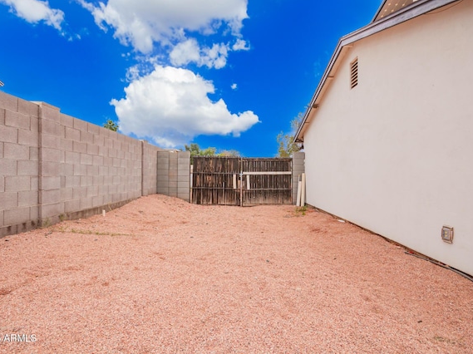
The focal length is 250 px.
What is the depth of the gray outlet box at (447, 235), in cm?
311.7
